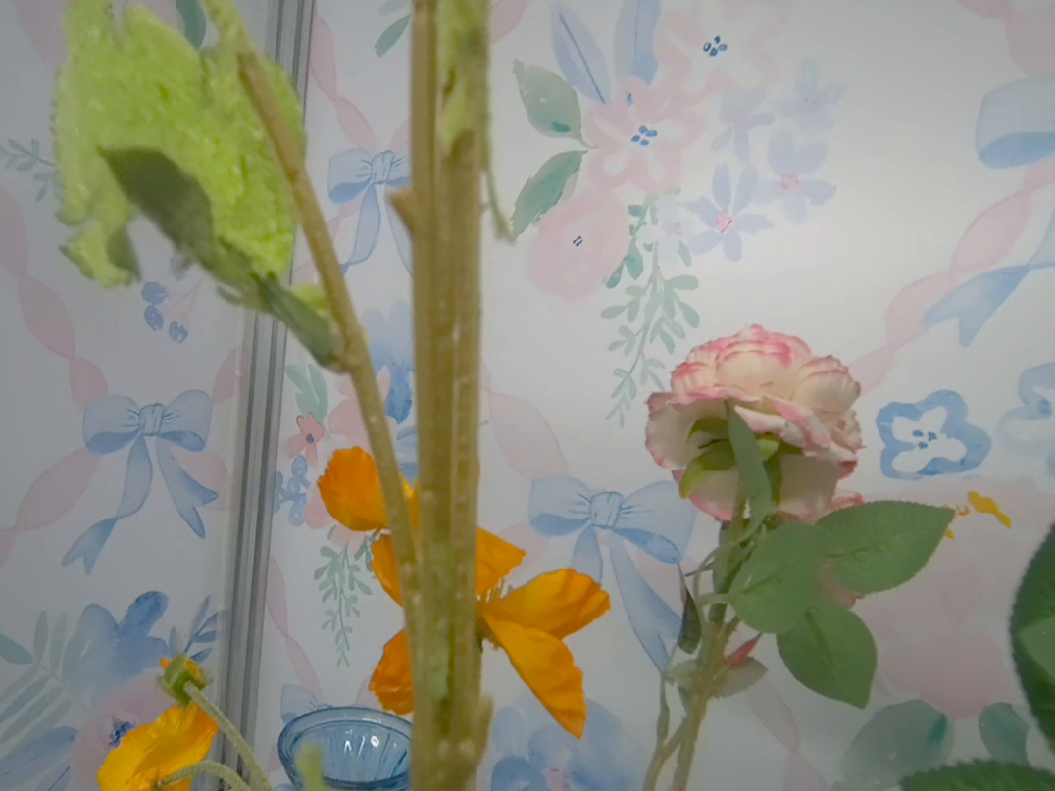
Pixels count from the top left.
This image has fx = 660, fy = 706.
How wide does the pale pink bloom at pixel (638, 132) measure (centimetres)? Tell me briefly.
Around 10 centimeters across.

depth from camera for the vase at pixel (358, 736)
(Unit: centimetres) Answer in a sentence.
The depth is 46 centimeters.

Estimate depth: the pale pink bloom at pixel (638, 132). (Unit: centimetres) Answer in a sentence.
That's 55 centimeters.

